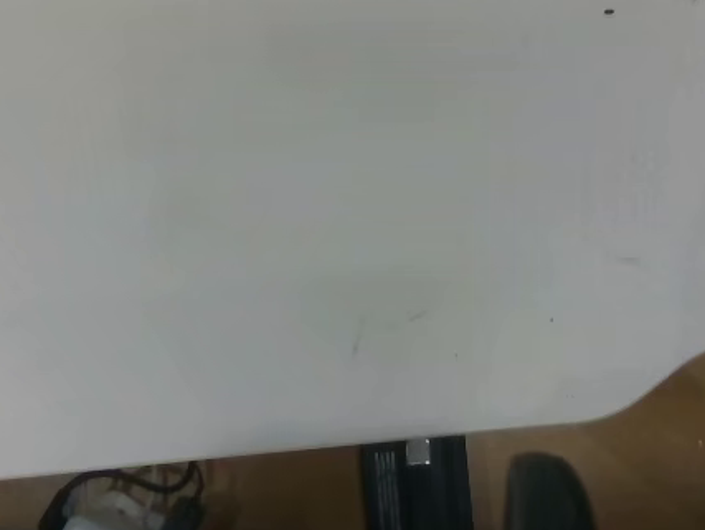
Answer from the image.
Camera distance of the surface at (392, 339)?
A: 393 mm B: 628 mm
A
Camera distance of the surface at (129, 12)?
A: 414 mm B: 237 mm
A
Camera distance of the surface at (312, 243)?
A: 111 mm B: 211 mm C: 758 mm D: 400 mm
D
